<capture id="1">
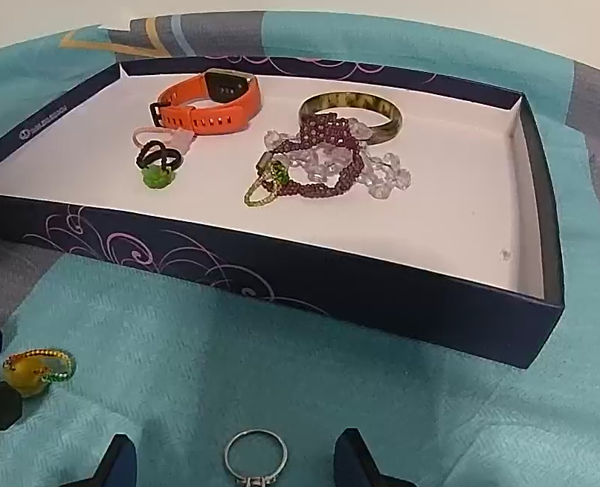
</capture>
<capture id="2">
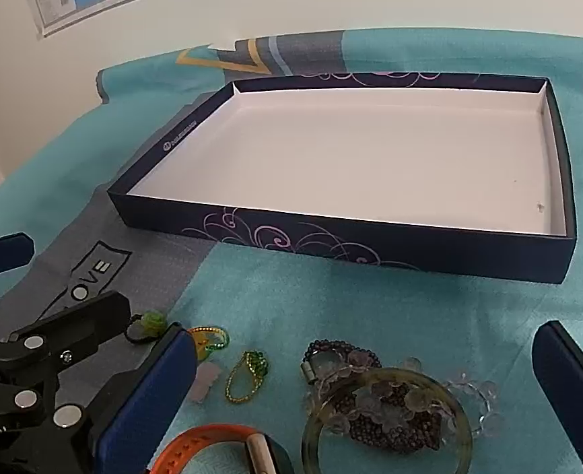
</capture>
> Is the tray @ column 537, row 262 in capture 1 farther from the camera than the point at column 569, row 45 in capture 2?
no
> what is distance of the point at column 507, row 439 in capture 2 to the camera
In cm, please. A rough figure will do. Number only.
13
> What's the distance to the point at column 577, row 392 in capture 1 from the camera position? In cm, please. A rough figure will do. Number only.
13
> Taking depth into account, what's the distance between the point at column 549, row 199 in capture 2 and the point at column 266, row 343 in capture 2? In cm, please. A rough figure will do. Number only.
18
